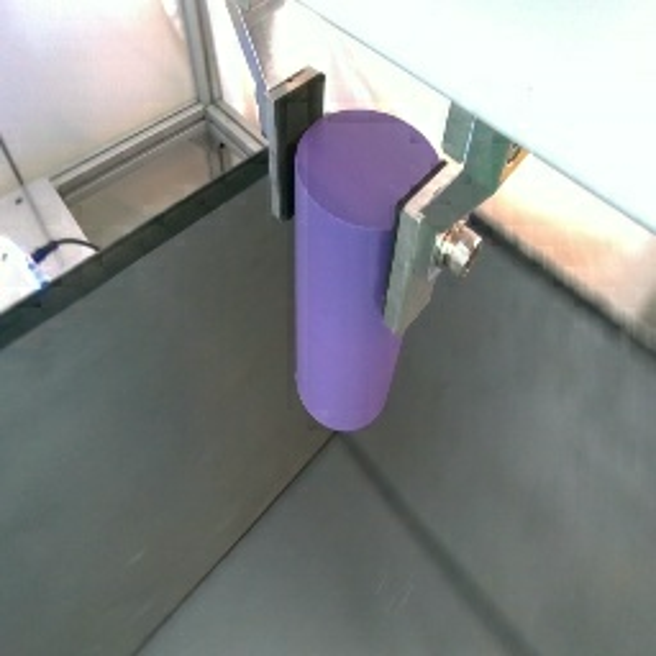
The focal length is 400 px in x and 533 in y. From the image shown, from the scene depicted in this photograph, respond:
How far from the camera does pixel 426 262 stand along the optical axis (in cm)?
12.0

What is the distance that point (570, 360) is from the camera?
1.081 ft

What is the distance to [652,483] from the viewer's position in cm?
29.9

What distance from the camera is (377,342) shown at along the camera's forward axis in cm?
15.7

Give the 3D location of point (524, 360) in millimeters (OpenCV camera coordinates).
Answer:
(177, 19, 346)

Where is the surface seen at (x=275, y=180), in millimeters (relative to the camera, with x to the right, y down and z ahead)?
(-17, -42, 151)

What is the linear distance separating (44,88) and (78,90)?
2.02 inches

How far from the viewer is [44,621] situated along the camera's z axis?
0.974 feet

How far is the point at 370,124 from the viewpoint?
0.505 ft

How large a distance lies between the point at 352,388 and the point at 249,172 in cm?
25.6

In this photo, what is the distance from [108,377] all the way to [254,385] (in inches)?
4.89

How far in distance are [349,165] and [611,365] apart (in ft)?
0.95

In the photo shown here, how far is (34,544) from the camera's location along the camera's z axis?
29.3 cm

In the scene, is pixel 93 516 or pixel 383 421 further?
pixel 383 421

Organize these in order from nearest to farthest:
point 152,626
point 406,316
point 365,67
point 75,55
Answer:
point 406,316
point 152,626
point 365,67
point 75,55

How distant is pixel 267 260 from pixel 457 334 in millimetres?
187

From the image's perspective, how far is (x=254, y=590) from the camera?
360 mm

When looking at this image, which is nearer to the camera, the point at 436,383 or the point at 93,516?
the point at 93,516

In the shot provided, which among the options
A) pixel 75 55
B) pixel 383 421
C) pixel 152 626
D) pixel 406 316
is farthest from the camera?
pixel 75 55

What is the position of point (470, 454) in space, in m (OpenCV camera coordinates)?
(0.136, 0.084, 0.363)

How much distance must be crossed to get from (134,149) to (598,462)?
753 millimetres

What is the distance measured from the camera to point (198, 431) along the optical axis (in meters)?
0.35

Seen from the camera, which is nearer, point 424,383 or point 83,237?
point 424,383
